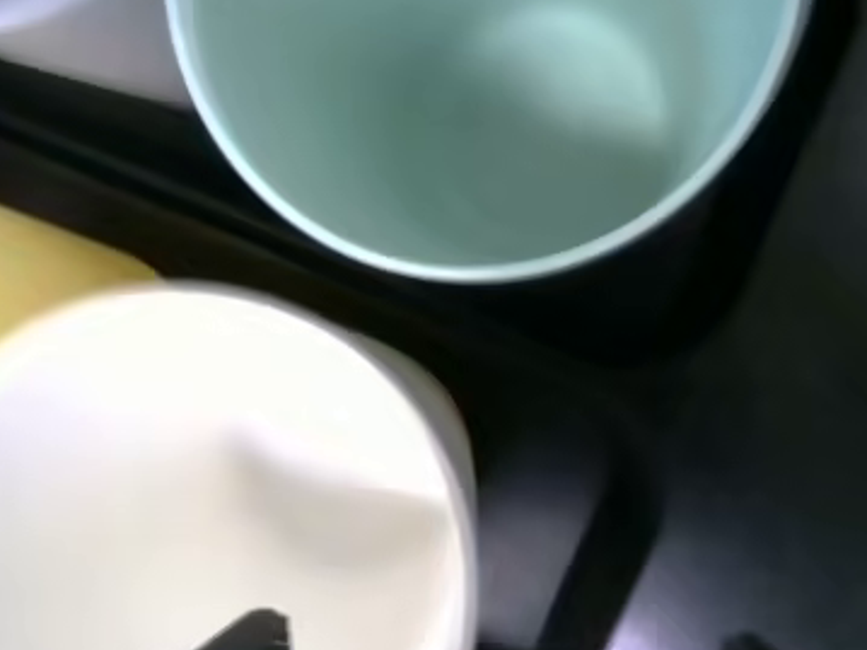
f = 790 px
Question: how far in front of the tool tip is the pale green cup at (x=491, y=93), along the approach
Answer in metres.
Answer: Still 0.101 metres.

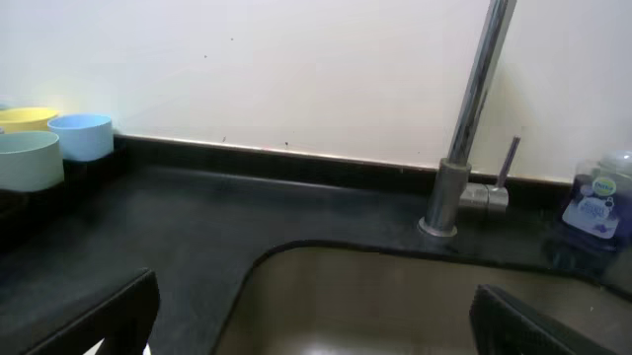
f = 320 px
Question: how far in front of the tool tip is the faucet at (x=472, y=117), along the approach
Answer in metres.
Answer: Still 0.291 metres.

